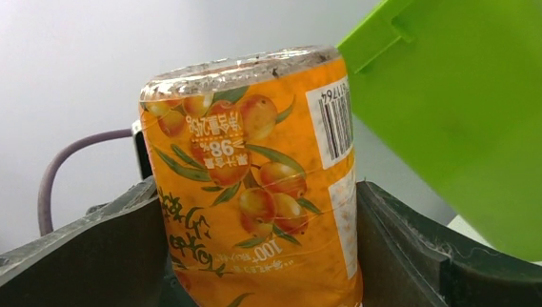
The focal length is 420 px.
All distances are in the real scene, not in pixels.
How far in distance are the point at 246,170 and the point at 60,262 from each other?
0.04 metres

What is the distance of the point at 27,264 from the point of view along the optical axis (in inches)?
2.88

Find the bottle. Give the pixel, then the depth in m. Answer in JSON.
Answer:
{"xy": [260, 221], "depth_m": 0.105}

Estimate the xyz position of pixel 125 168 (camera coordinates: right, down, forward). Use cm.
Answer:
(-26.6, 2.7, 75.6)

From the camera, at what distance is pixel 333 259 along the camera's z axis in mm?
110

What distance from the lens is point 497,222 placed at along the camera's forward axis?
1.747ft

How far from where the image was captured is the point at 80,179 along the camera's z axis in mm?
752

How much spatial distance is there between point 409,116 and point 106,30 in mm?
554

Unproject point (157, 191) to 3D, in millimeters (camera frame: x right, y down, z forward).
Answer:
(-33, 11, 122)

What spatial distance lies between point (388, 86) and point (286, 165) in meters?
0.41

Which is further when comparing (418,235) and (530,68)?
(530,68)

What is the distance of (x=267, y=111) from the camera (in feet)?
0.32

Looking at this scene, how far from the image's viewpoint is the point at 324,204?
0.345 feet

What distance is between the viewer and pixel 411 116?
48.9 cm

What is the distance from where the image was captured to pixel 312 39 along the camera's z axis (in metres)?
0.77

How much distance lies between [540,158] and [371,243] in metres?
0.41

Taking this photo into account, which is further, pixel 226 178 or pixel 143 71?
pixel 143 71

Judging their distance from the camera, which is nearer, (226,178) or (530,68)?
(226,178)
